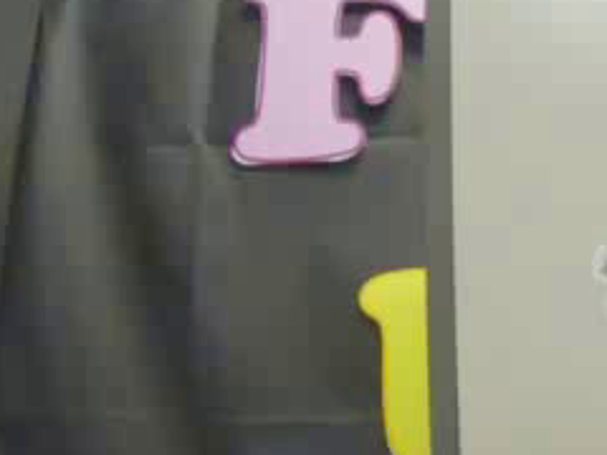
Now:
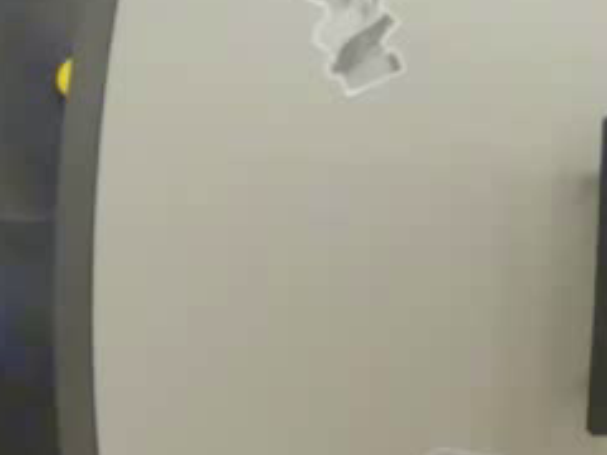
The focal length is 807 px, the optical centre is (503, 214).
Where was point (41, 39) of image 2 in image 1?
[340, 266]
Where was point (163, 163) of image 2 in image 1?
[506, 411]
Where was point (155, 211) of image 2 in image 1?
[504, 446]
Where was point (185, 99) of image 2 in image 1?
[517, 363]
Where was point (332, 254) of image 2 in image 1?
out of view
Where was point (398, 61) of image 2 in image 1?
out of view
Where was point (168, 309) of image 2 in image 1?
out of view
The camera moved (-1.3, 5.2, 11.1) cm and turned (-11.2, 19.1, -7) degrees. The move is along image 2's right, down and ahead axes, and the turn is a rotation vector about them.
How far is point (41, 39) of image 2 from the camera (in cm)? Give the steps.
Match in image 1: (340, 266)
Lens distortion: too large to triangulate
Depth by eye ≈ 73.8 cm
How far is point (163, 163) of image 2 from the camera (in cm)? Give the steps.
Match in image 1: (506, 411)
Lens distortion: too large to triangulate
Depth by eye ≈ 30.4 cm
